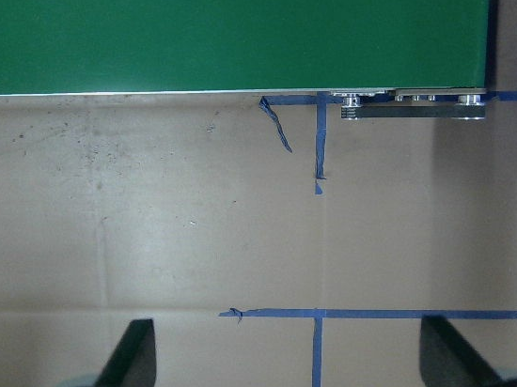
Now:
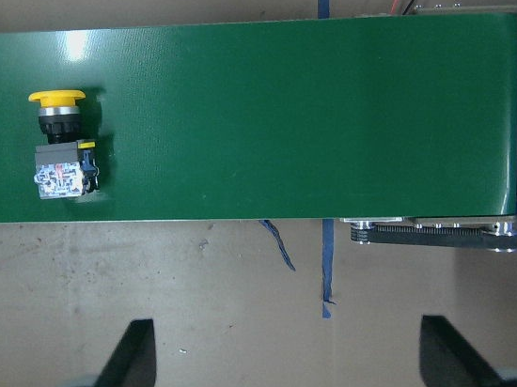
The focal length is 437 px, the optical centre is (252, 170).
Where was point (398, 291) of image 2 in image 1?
[382, 170]
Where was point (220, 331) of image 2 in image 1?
[225, 205]
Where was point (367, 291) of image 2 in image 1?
[354, 170]
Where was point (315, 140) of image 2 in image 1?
[310, 19]
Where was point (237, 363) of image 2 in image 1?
[240, 233]
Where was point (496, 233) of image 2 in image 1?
[467, 103]
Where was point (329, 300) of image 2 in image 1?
[321, 177]
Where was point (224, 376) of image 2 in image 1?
[228, 245]
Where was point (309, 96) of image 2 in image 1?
out of view
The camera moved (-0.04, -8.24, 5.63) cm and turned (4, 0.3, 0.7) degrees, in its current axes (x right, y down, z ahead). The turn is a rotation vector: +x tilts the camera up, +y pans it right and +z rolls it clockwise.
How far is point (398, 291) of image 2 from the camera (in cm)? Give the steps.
Same point in image 1: (382, 170)
Lens distortion: small
Without the rotation = (382, 170) rotated by (-4, -0.3, -0.7) degrees = (380, 199)
Shift in y = 199 - 291 = -92 px
Pixels from centre = 199 - 170 = 29 px
Depth = (focal length * move down - pixels from centre * move ahead) / shift = (437 * (-8.24) - 29 * 5.63) / (-92) = (-3600.88 - 163.27) / (-92) = -3764.15 / (-92) = 40.9 cm
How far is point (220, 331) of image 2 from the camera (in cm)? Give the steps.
Same point in image 1: (225, 205)
Lens distortion: small
Without the rotation = (225, 205) rotated by (-4, -0.3, -0.7) degrees = (223, 236)
Shift in y = 236 - 331 = -95 px
Pixels from centre = 236 - 170 = 66 px
Depth = (focal length * move down - pixels from centre * move ahead) / shift = (437 * (-8.24) - 66 * 5.63) / (-95) = (-3600.88 - 371.58) / (-95) = -3972.46 / (-95) = 41.8 cm
